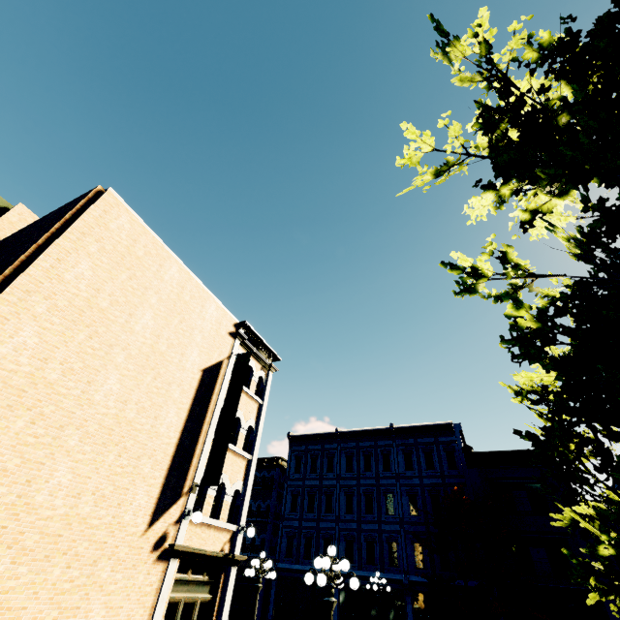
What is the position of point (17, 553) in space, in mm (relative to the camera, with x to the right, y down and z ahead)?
(-5789, 4829, 6145)

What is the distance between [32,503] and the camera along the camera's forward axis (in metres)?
6.51

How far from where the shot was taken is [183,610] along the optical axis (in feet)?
30.8

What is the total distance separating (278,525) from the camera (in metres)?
28.4

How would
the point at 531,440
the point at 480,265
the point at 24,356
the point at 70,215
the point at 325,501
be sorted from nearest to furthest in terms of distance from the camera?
the point at 480,265 < the point at 24,356 < the point at 70,215 < the point at 531,440 < the point at 325,501

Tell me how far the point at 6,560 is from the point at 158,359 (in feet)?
17.4

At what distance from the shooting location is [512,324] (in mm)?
4336

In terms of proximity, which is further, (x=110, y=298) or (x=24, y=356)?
(x=110, y=298)

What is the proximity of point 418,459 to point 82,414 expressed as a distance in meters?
24.0

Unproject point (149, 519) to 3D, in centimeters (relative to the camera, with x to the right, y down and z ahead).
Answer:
(-449, 588, 869)

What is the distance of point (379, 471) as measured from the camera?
2548 centimetres

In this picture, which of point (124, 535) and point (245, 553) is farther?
point (245, 553)

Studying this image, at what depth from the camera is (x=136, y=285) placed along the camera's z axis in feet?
32.7

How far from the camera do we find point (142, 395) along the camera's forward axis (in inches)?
368

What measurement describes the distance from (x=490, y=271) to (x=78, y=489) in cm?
1001

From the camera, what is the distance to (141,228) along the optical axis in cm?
1068

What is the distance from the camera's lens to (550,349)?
36.0 ft

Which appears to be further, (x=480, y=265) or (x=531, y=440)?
(x=531, y=440)

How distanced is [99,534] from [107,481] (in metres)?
1.12

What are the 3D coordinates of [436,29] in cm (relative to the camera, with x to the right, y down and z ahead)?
(184, -408, 451)

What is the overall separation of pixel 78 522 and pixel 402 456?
23.5 m

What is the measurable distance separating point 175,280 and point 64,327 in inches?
167

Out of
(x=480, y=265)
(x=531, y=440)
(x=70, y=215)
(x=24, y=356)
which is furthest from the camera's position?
(x=531, y=440)
